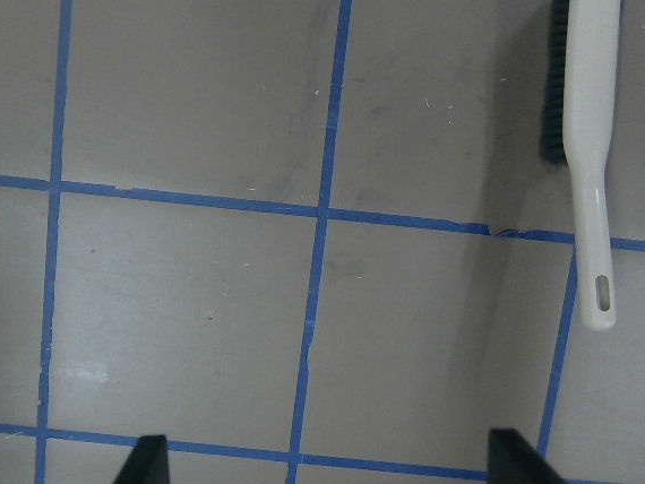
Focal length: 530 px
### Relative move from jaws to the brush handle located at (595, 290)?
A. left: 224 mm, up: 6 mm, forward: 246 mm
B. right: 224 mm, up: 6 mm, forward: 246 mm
B

